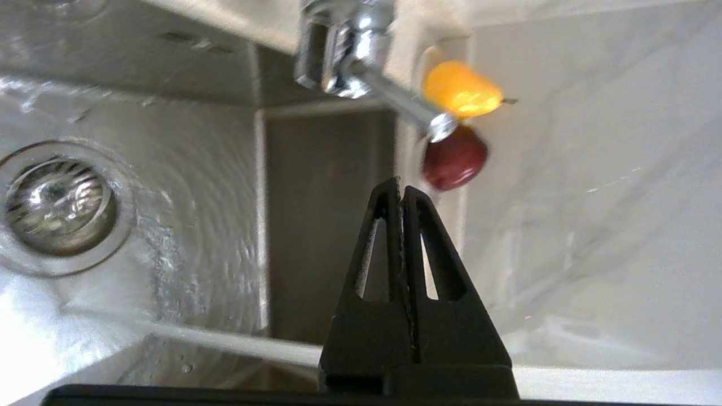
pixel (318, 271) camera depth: 0.536 m
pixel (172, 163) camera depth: 0.433 m
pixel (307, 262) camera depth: 0.543 m
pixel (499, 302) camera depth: 0.546 m
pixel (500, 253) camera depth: 0.539 m
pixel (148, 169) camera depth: 0.408 m
